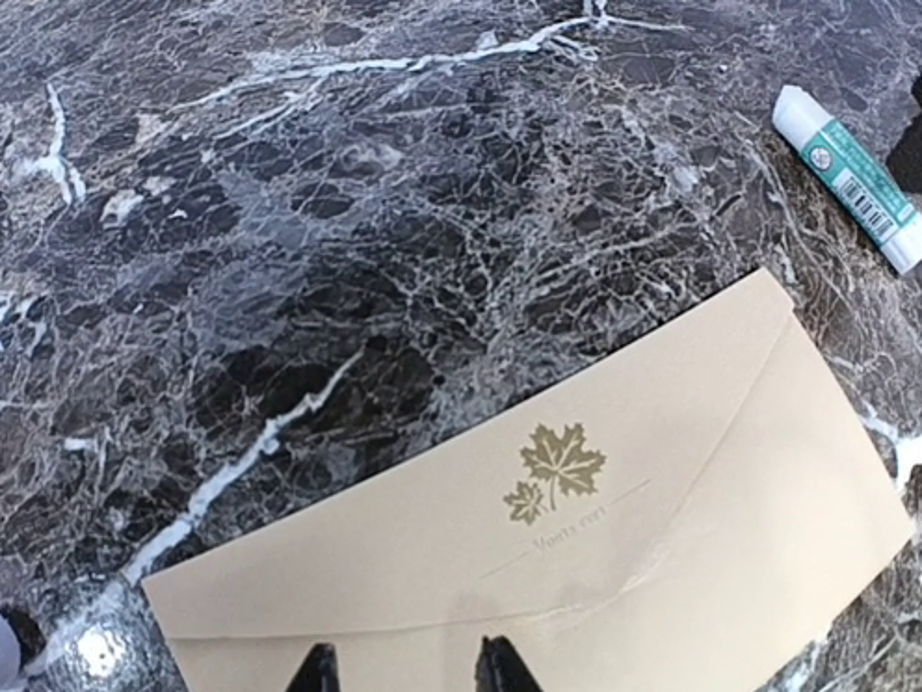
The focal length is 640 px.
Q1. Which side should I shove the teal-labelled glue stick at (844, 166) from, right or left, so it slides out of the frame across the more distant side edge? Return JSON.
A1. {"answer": "right"}

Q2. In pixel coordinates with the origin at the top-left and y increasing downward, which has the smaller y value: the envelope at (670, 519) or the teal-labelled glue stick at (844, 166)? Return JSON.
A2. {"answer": "the teal-labelled glue stick"}

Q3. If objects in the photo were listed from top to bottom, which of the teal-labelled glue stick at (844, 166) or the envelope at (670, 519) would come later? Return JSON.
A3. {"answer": "the envelope"}

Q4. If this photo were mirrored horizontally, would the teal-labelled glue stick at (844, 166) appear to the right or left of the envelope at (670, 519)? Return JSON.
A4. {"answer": "left"}

